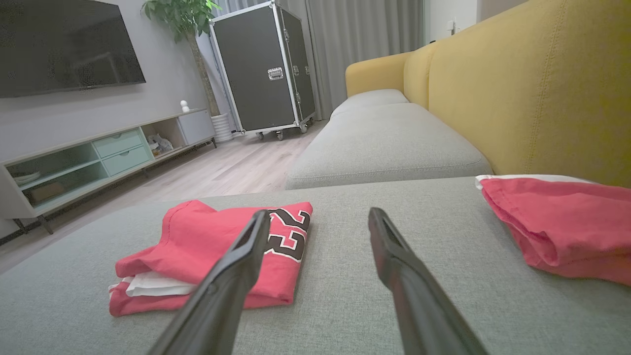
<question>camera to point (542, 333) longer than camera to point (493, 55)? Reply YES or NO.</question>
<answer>NO</answer>
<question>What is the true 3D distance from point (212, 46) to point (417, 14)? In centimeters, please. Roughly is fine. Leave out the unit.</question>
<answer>275</answer>
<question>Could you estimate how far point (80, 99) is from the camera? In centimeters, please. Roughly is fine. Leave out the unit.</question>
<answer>192</answer>
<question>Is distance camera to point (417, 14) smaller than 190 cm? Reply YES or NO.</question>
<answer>NO</answer>
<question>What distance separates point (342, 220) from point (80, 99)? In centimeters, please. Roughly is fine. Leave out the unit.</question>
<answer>268</answer>
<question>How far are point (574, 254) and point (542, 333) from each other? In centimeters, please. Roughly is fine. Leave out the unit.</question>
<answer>7</answer>
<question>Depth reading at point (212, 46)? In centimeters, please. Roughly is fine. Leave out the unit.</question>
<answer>338</answer>
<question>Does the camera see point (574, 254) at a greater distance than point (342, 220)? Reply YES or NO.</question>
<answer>NO</answer>
